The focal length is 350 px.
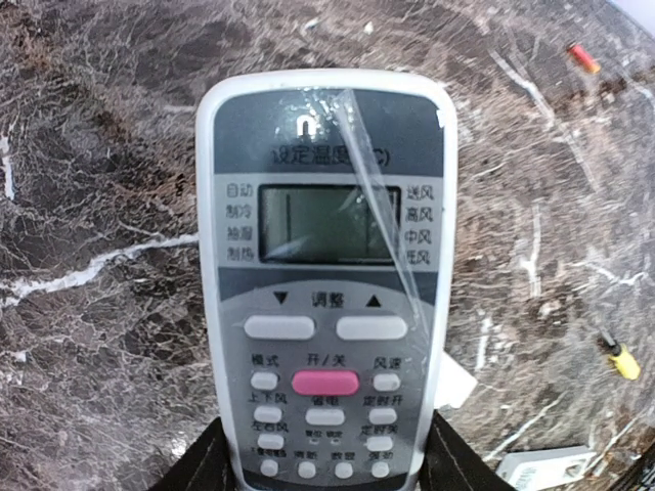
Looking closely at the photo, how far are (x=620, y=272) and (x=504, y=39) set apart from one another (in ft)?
0.85

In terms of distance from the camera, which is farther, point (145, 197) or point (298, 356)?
point (145, 197)

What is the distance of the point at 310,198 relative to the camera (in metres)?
0.07

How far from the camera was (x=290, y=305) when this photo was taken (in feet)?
0.23

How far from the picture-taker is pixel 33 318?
147 millimetres

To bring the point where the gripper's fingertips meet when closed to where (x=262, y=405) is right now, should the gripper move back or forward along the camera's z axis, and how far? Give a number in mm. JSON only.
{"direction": "back", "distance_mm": 17}

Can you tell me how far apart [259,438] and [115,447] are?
0.15 metres

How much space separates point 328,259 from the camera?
0.07 m

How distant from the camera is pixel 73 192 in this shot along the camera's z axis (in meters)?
0.15

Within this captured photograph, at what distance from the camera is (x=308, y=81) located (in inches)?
2.46

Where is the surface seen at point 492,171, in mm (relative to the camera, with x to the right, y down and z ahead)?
(119, -52, 218)

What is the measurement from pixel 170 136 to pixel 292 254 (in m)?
0.14

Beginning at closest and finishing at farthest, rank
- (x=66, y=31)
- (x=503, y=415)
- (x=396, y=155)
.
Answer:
(x=396, y=155) → (x=66, y=31) → (x=503, y=415)

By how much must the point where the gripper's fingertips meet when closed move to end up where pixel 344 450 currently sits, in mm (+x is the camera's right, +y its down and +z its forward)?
(4, -3, -15)

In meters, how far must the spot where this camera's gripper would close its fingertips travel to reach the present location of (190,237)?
0.12

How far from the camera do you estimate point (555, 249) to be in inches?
9.33

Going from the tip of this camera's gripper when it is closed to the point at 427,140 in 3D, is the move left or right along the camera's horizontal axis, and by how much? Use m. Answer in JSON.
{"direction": "right", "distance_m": 0.018}

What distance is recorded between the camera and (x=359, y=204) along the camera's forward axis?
66 mm

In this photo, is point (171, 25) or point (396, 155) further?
point (171, 25)

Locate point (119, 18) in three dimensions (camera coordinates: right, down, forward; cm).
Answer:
(-11.8, -13.4, 15.4)

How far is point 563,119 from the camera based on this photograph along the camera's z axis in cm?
24.1

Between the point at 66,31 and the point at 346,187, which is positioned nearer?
the point at 346,187

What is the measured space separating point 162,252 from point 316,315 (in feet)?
0.41

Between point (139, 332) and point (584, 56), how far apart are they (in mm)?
439

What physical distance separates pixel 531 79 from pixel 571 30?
12.7cm

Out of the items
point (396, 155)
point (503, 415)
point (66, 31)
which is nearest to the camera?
point (396, 155)

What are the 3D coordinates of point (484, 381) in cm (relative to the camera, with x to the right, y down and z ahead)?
(11.9, 9.7, 22.1)
